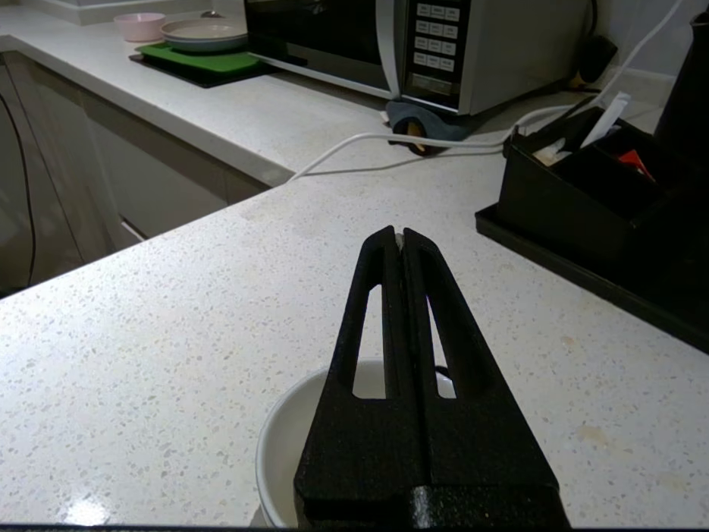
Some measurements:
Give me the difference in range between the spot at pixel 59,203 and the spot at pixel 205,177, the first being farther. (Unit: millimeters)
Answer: I'd say 661 mm.
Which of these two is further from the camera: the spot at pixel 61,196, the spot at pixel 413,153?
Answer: Probably the spot at pixel 61,196.
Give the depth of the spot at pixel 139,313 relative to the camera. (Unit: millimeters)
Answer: 386 mm.
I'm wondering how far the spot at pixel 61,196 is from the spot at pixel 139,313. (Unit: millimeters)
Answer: approx 1316 mm
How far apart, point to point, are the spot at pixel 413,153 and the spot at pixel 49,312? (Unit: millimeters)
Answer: I get 436 mm.
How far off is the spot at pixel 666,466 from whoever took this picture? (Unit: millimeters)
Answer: Roughly 282 mm from the viewpoint.
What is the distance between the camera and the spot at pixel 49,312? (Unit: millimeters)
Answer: Roughly 387 mm.
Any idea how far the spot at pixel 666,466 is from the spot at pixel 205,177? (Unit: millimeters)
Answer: Best guess: 735 mm.
